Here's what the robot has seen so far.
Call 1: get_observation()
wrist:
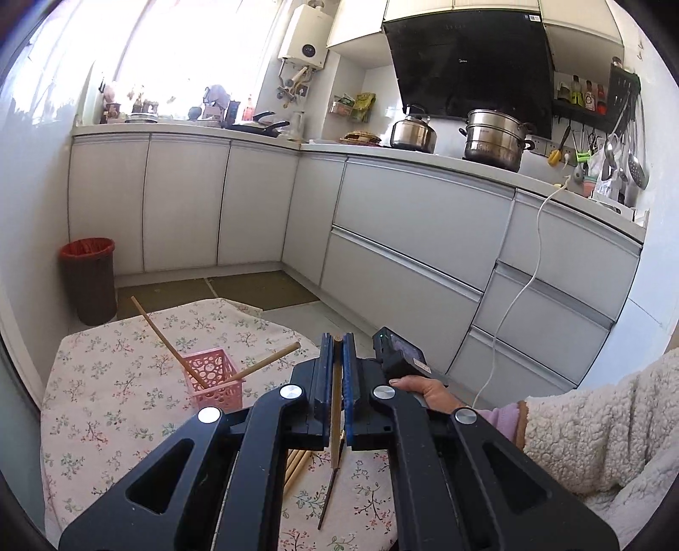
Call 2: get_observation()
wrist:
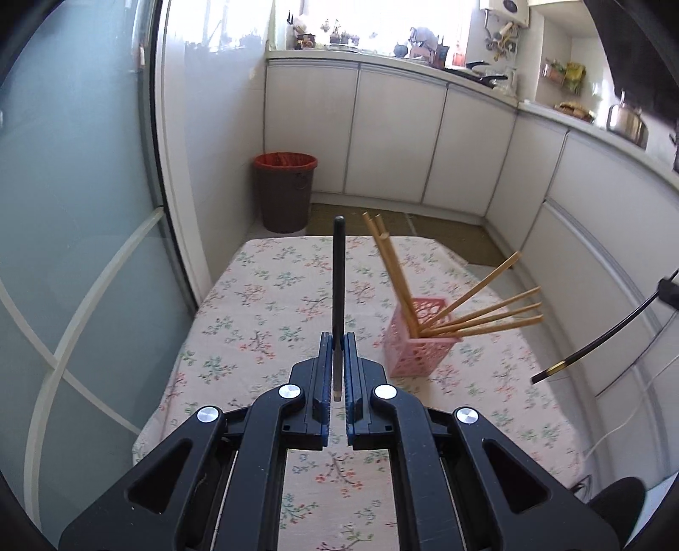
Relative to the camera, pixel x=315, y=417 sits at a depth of 7.5 cm.
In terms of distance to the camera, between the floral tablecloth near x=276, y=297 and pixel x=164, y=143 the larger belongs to the floral tablecloth near x=276, y=297.
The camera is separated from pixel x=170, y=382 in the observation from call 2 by 29.3 cm.
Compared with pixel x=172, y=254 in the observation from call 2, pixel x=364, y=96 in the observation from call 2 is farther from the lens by 58.4 cm.
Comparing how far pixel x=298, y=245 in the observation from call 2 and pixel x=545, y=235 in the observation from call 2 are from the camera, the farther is pixel x=545, y=235 in the observation from call 2.
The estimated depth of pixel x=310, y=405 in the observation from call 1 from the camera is 7.3 cm.
